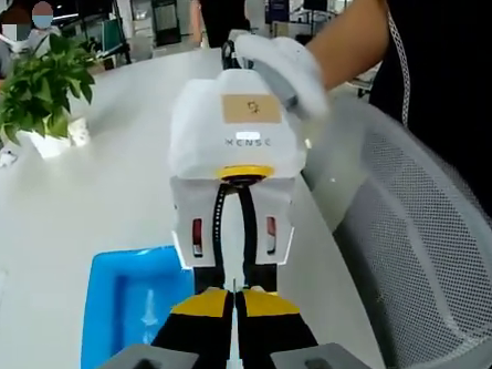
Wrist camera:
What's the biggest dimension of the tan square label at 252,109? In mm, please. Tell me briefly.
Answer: Lengthwise, the tan square label at 252,109 comes in at around 25 millimeters.
